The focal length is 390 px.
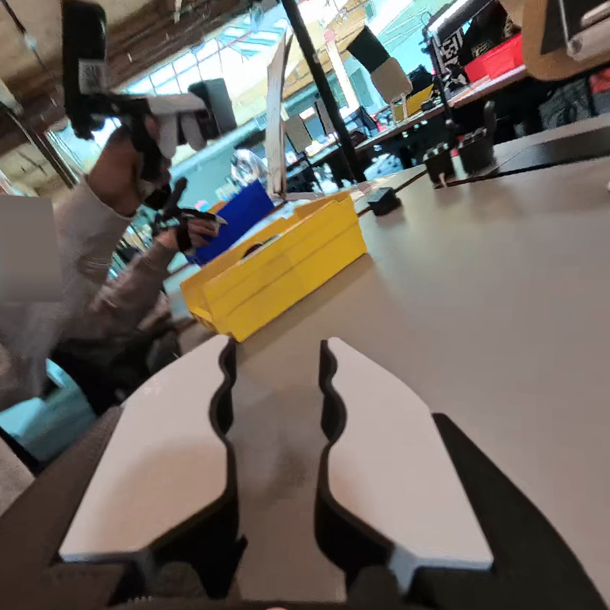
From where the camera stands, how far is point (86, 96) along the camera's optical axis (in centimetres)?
43.9

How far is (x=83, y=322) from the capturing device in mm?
1068

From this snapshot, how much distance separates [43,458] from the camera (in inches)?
109.58

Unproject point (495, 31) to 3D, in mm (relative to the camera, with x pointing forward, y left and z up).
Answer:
(2945, -1216, 1726)

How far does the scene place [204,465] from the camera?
2.91 inches

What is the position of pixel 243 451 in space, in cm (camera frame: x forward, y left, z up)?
(33.4, 5.6, -13.3)

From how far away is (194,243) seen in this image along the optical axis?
1018 mm

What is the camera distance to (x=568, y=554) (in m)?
0.063

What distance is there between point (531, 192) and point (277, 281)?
1.160 ft

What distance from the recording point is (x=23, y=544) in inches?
2.20

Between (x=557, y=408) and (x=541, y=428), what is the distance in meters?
0.017

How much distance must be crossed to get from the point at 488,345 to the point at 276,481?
0.192m

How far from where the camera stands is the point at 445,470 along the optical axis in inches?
3.04

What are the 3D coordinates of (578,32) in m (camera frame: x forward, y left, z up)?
(0.395, -0.232, 0.227)

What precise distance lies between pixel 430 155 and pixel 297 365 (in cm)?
61.4

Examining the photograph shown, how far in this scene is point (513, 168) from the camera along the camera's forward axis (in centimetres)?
68.1
